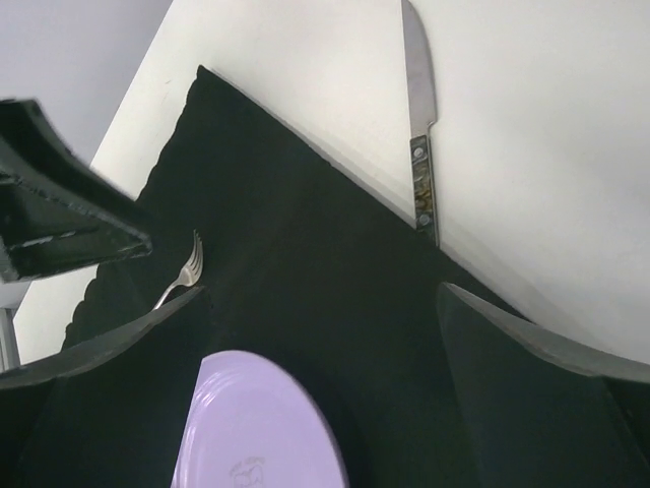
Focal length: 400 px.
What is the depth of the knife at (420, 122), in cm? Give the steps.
Actual span ≈ 1.7 cm
Endpoints: (410, 123), (435, 122)
Span in pixels = √((435 - 410)² + (123 - 122)²) = 25 px
Depth = focal length × actual span / span in pixels = 400 × 1.7 / 25 = 27.2 cm
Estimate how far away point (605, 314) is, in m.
0.186
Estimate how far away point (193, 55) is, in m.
0.479
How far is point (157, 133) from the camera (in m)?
0.493
